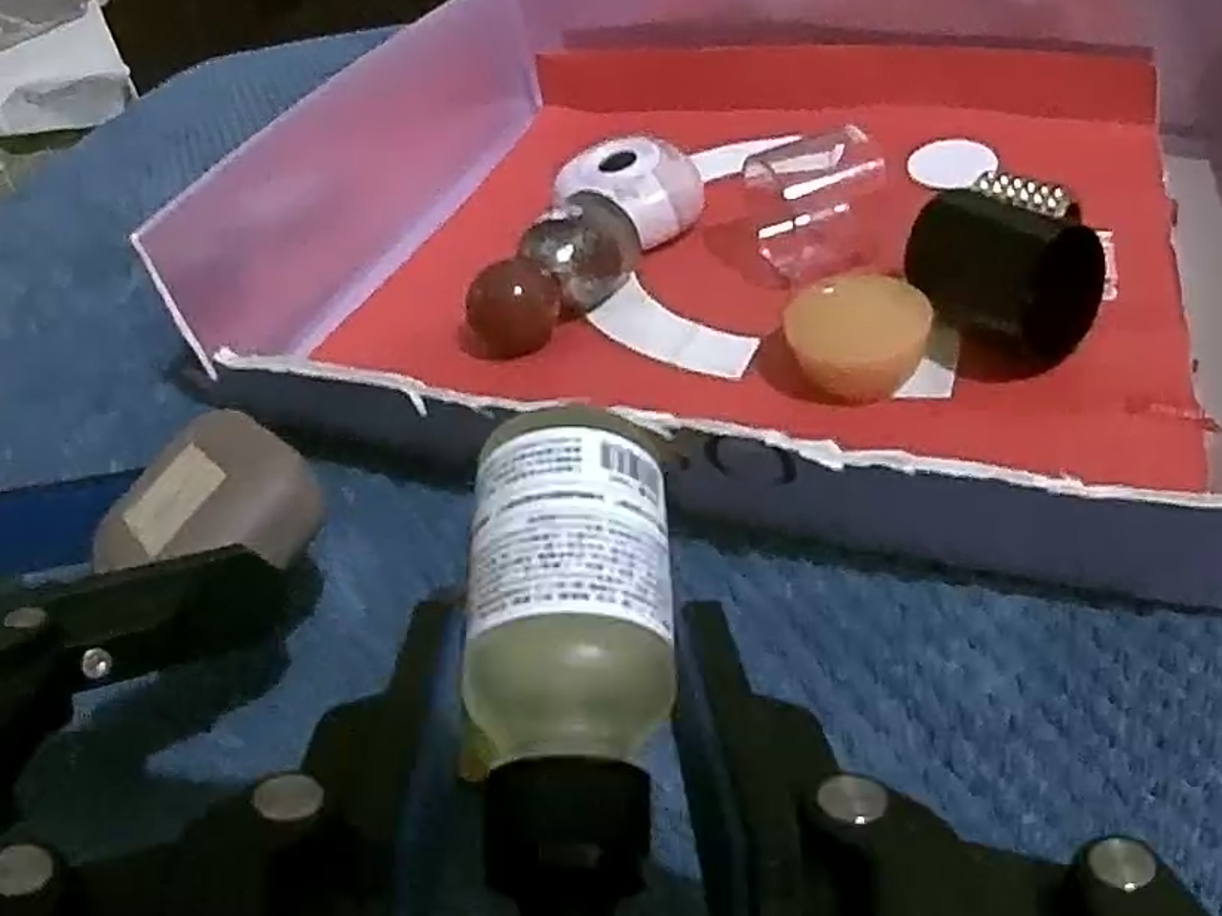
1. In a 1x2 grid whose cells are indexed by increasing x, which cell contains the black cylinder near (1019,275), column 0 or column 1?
Column 1.
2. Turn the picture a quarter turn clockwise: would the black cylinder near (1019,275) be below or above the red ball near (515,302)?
Below.
